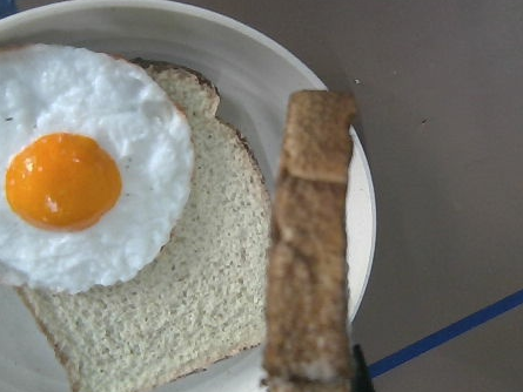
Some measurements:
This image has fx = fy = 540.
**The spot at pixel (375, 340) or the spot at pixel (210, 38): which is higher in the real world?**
the spot at pixel (210, 38)

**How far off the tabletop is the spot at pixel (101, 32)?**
0.7 inches

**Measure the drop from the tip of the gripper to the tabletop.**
3.9 inches

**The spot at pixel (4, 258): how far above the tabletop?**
1.1 inches

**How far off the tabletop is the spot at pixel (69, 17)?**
1.0 inches

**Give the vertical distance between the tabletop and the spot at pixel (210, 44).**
0.6 inches

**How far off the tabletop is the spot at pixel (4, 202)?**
1.2 inches

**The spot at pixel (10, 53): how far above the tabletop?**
0.9 inches

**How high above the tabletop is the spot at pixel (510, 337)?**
0.0 inches

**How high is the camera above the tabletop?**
8.6 inches

